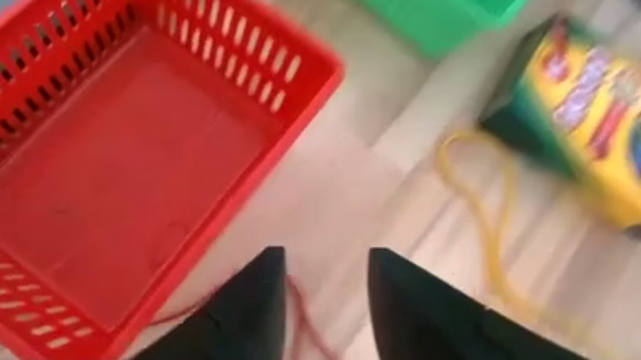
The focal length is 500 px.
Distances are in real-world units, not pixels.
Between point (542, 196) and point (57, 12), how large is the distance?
0.808ft

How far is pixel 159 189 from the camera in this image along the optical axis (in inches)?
8.74

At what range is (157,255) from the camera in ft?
0.699

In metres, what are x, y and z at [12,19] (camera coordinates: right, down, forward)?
(-0.113, -0.059, 0.173)

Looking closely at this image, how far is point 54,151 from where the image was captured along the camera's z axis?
0.215m

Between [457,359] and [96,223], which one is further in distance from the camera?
[96,223]

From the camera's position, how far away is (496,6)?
25.1 centimetres

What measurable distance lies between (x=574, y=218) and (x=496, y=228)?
46mm

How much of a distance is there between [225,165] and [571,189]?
18.4cm

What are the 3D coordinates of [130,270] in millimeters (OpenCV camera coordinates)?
(-83, 40, 209)

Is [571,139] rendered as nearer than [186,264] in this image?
No

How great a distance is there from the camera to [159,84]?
0.236 metres

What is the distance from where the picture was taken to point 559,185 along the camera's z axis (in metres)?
0.272

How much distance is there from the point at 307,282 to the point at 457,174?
9.7 cm

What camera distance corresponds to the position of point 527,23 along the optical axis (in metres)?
0.301

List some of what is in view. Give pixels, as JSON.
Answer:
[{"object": "red plastic mesh basket", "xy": [83, 151]}]

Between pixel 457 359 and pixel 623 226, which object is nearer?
pixel 457 359

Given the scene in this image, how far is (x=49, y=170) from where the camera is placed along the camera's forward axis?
8.36 inches
